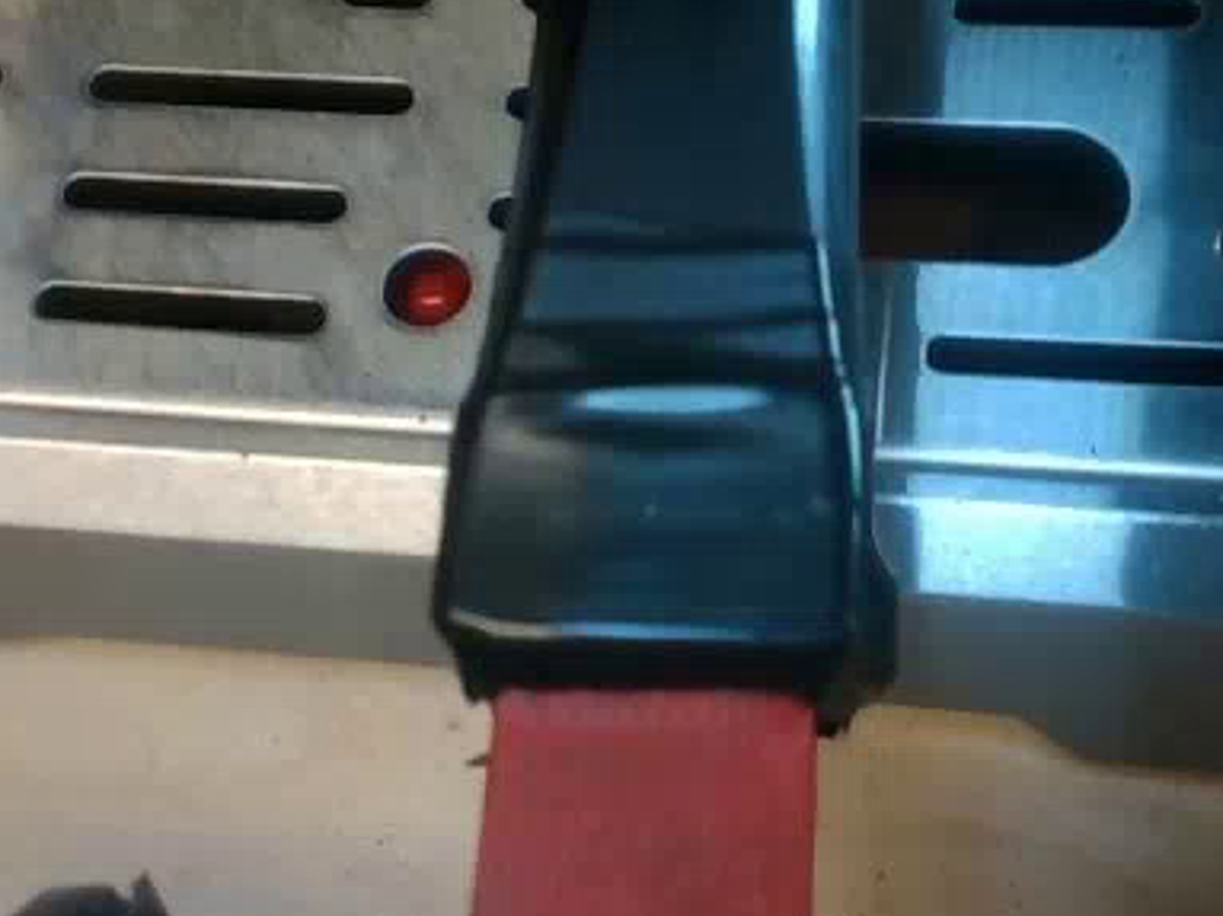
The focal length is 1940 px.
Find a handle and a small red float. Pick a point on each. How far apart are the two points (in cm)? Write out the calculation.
Handle: at (656, 378), depth ≈ 11.7 cm
Small red float: at (429, 288), depth ≈ 24.0 cm
Difference across the image ≈ 3.6 cm
Depth difference = 24.0 - 11.7 = 12.3 cm
Total distance = sqrt(difference across the image^2 + depth difference^2) = sqrt(3.6^2 + 12.3^2) = 12.8 cm
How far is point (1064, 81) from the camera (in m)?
0.239
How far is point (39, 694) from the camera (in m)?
0.285
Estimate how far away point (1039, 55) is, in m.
0.240
